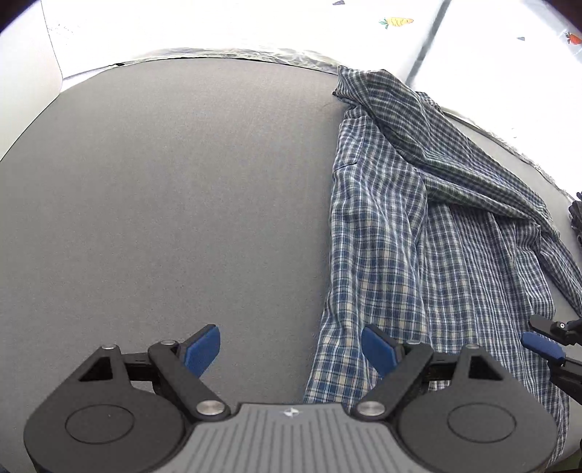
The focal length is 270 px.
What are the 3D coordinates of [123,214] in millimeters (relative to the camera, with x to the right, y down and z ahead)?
(-161, -48, 223)

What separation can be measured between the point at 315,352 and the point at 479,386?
14.8cm

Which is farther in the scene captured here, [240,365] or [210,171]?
[210,171]

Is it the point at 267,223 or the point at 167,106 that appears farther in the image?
the point at 167,106

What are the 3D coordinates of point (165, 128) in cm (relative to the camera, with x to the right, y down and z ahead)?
(-16.0, -17.4, 29.1)

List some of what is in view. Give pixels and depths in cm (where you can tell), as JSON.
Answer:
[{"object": "grey desk", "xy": [174, 203], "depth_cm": 23.8}, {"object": "white sheet", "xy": [226, 26]}]

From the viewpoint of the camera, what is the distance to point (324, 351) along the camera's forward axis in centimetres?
18.9

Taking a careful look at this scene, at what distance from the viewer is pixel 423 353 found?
0.086 metres

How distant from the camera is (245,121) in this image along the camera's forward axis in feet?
1.045

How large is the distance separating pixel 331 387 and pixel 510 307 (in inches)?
10.51

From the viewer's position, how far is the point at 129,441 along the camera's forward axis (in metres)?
0.042

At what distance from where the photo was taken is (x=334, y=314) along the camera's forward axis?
201 mm

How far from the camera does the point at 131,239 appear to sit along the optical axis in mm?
213

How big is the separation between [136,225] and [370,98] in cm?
31.2

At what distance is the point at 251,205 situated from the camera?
25.2cm

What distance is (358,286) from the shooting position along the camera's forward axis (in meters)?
0.220

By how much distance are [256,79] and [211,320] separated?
1.357 feet

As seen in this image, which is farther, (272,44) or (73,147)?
(272,44)
